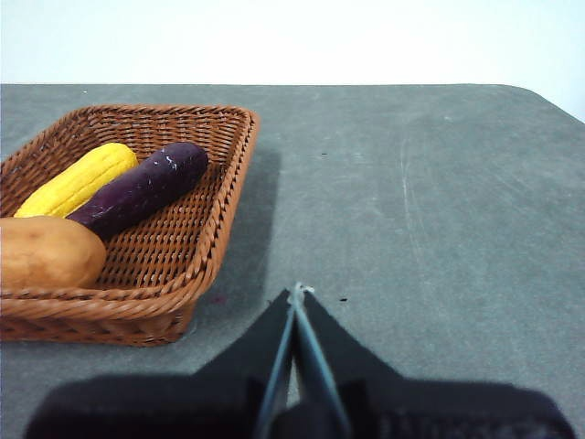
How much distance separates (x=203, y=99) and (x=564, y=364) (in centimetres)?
57.6

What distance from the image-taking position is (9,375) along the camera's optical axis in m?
0.238

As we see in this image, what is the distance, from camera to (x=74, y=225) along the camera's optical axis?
253 mm

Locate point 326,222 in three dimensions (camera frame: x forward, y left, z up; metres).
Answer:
(0.372, -0.024, -0.004)

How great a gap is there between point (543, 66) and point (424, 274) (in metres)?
0.572

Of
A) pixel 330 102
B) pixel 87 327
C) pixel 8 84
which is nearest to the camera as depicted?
pixel 87 327

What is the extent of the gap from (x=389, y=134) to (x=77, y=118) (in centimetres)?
36.1

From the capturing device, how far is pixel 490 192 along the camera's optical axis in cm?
41.5

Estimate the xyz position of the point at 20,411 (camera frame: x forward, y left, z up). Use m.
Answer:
(0.220, 0.150, -0.104)

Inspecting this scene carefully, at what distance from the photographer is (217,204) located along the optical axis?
0.271 meters

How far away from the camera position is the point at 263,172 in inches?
17.74

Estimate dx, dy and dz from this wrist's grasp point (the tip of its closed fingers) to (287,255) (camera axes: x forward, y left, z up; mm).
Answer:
(209, 11, -1)

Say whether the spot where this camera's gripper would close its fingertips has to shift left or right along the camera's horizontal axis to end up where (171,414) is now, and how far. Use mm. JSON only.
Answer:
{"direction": "left", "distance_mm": 17}

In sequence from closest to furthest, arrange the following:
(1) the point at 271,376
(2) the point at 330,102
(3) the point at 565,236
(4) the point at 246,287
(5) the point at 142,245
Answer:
1. (1) the point at 271,376
2. (4) the point at 246,287
3. (5) the point at 142,245
4. (3) the point at 565,236
5. (2) the point at 330,102

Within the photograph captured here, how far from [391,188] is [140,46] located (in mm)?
502

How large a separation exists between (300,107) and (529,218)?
36.0cm

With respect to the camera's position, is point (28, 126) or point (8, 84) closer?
point (28, 126)

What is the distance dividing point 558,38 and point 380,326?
25.34 inches

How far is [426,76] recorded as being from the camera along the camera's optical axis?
2.312 feet

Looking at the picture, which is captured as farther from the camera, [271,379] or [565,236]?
[565,236]

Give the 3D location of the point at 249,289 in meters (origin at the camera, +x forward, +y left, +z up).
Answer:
(0.299, 0.036, -0.052)

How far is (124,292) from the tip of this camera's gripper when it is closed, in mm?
123

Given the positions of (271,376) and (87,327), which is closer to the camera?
(271,376)

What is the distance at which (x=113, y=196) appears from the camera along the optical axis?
31.3 centimetres

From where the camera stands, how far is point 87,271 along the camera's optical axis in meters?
0.244

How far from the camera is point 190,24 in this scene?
2.150ft

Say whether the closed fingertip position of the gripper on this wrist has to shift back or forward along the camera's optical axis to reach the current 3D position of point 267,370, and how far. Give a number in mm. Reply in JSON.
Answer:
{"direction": "back", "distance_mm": 43}
